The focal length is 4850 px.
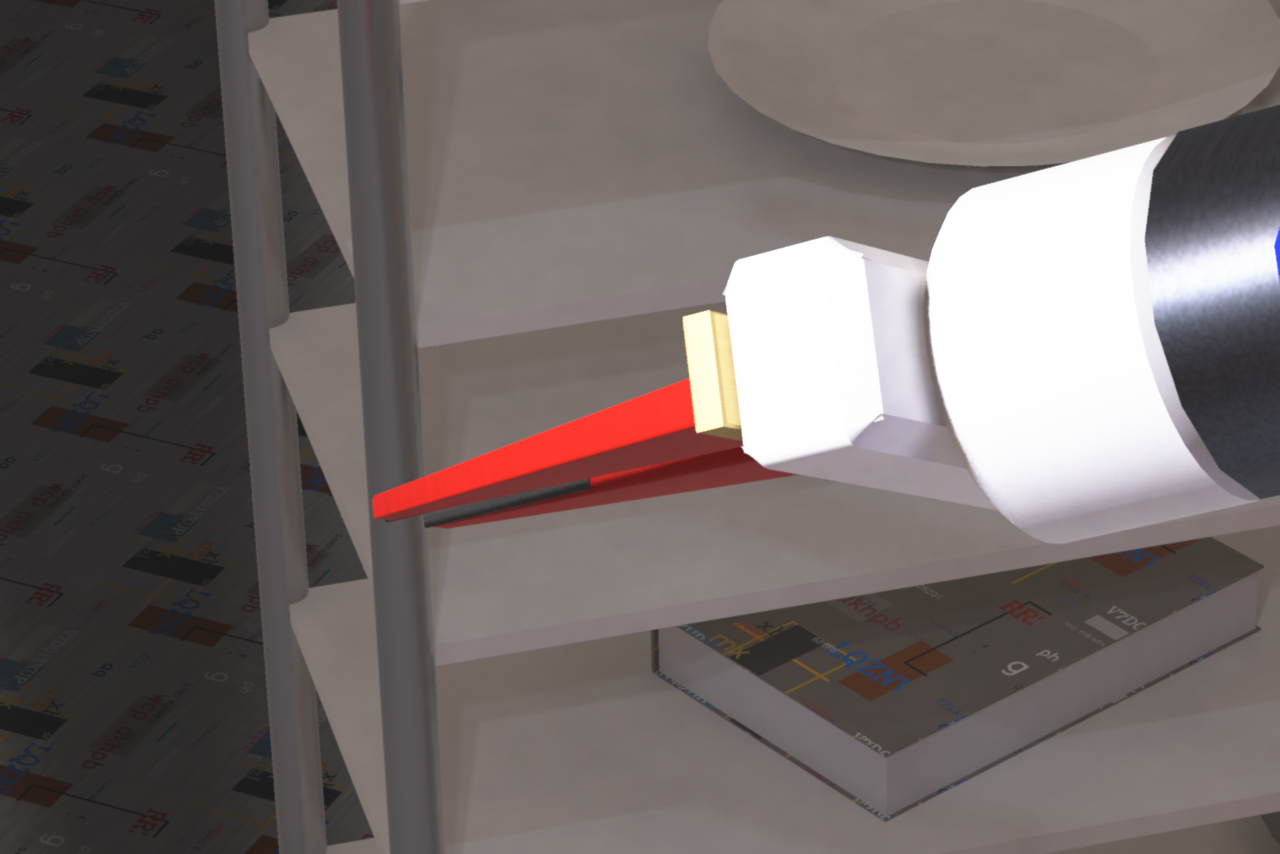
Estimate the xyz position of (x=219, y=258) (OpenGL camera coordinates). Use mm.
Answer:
(-253, 101, -2913)

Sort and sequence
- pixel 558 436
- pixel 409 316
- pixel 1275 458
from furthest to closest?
pixel 409 316 > pixel 558 436 > pixel 1275 458

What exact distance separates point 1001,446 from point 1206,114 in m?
1.053

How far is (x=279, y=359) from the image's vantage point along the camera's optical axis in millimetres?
1972

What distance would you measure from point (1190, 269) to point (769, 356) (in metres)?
0.068

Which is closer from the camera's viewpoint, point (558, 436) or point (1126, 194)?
point (1126, 194)

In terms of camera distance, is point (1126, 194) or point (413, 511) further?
point (413, 511)

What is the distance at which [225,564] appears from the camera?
2611 mm

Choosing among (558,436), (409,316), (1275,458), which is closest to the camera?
(1275,458)

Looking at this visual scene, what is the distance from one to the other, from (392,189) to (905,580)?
0.275 meters

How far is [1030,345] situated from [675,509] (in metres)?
1.100

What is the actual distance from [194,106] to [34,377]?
0.353 m

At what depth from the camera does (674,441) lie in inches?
31.58

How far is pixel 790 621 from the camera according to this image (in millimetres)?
1975

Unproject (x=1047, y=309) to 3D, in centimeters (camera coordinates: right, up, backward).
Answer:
(6.4, 1.8, -75.7)

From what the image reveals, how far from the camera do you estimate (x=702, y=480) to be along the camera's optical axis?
0.842 metres

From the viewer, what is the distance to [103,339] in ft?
9.285

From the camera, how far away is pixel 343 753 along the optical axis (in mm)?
1967

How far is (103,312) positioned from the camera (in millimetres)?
2859

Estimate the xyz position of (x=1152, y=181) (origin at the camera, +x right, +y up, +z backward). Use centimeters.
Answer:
(8.0, 3.8, -75.5)

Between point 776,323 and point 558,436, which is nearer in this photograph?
point 776,323

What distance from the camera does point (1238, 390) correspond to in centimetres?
74.2

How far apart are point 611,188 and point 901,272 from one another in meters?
1.030
